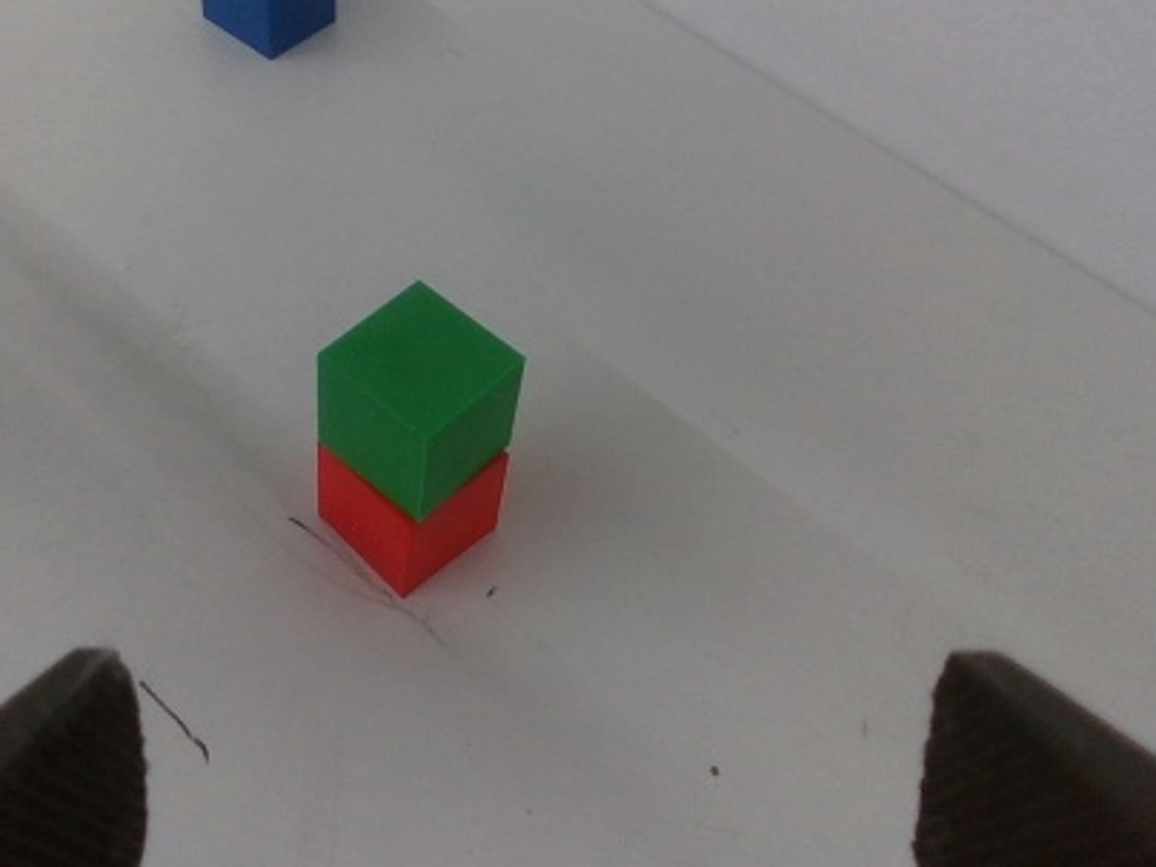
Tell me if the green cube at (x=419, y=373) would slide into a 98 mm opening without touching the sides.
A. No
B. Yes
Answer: B
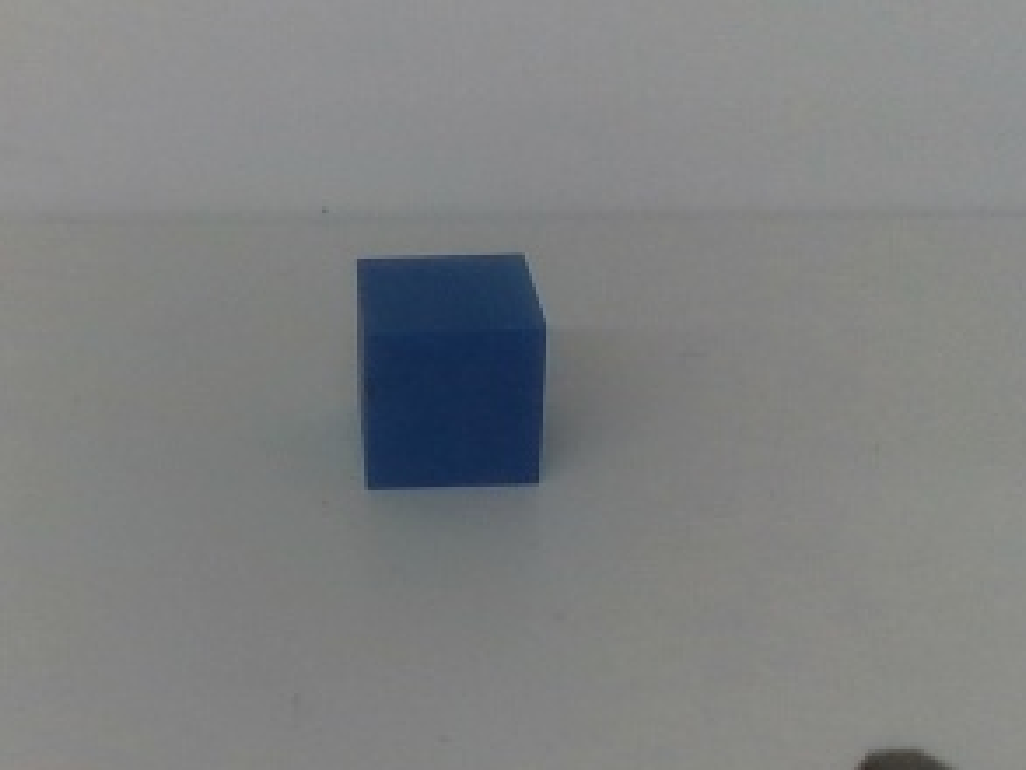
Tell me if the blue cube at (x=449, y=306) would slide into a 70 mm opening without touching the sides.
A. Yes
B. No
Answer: A
